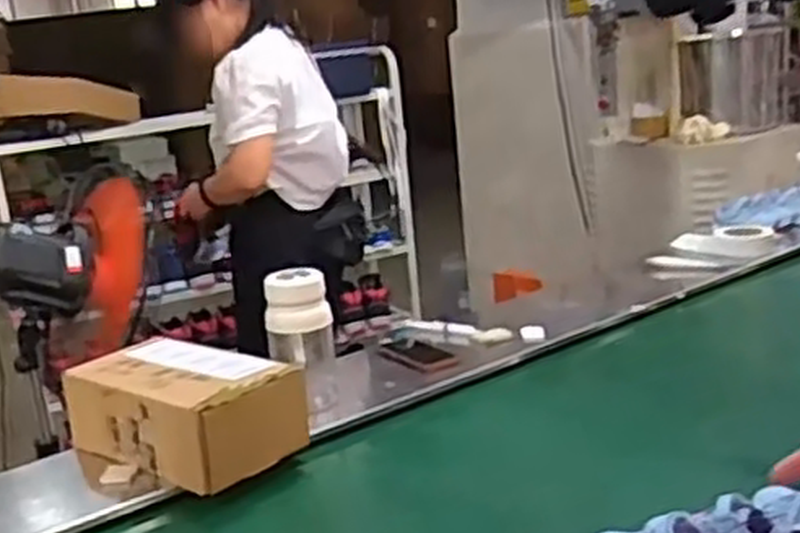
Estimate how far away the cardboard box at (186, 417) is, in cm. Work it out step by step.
Endpoints: (66, 416), (307, 416)
True size ≈ 34.2 cm
Apparent size = 307 - 66 = 241 px
Focal length ≈ 1000 px
Distance = focal length * true size / apparent size = 1000 * 34.2 / 241 = 141.9 cm
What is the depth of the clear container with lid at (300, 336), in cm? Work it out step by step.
Endpoints: (288, 269), (313, 424)
True size ≈ 24.7 cm
Apparent size = sqrt((313 - 288)^2 + (424 - 269)^2) = 157 px
Distance = focal length * true size / apparent size = 1000 * 24.7 / 157 = 157.3 cm
